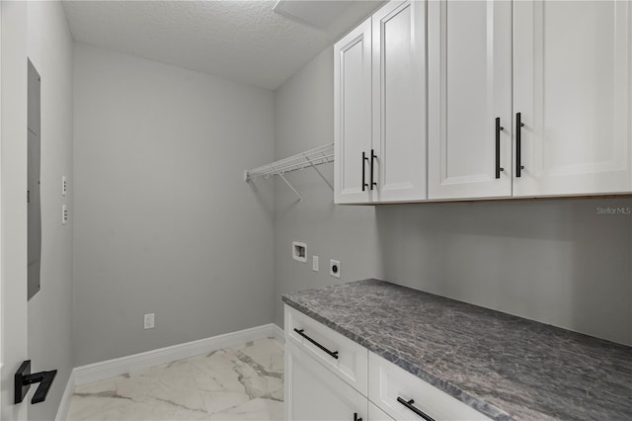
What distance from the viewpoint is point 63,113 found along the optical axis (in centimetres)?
194

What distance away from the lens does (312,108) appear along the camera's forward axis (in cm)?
259

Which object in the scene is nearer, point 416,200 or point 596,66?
point 596,66

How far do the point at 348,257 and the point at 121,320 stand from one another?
1.83 meters

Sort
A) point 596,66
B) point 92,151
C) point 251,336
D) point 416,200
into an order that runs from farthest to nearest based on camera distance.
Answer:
point 251,336
point 92,151
point 416,200
point 596,66

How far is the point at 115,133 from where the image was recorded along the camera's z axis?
7.97ft

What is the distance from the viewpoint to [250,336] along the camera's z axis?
302 cm

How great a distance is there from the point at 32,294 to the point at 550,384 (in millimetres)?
1766

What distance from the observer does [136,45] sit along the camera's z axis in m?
2.35

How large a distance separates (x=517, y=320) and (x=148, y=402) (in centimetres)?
224

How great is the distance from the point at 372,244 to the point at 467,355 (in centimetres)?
107

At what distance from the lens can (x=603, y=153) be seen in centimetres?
81

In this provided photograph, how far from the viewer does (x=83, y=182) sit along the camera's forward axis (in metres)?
2.32

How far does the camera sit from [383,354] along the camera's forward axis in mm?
1010

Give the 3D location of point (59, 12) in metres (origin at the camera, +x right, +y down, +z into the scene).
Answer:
(-1.50, -1.16, 1.86)

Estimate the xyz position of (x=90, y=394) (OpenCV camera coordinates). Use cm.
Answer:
(-155, 126, 218)

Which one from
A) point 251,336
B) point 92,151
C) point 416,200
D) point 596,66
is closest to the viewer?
point 596,66

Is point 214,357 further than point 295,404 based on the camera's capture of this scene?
Yes

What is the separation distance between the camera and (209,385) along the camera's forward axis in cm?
228

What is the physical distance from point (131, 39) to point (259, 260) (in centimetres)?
205

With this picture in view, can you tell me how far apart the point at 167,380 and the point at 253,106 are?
2.43 m

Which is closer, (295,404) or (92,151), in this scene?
(295,404)

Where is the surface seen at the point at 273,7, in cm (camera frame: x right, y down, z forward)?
(-26, -124, 193)
